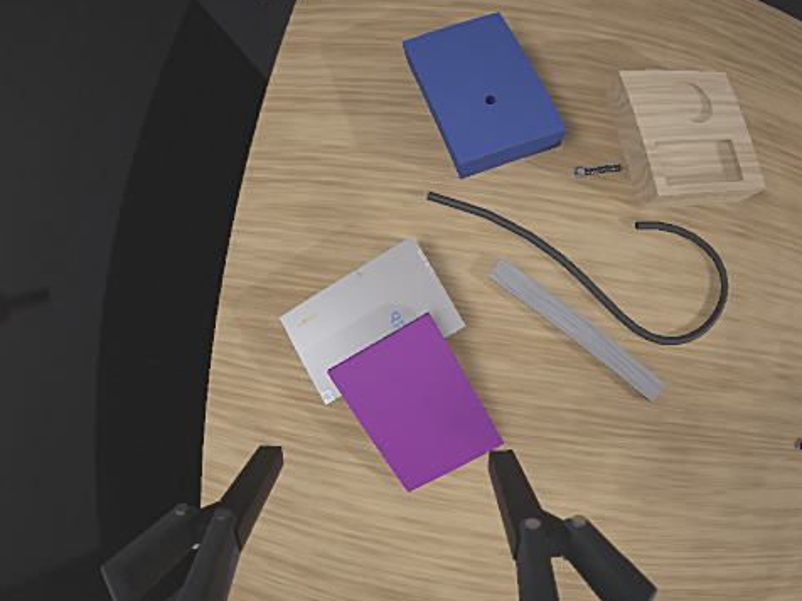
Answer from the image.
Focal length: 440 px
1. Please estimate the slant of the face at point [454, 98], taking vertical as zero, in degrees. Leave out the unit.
90
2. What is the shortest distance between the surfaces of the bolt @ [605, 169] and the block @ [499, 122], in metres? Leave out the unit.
0.020
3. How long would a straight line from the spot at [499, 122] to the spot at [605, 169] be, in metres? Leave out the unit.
0.087
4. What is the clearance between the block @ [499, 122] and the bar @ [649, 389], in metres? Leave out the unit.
0.066
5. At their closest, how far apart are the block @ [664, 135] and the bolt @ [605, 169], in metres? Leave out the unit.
0.007
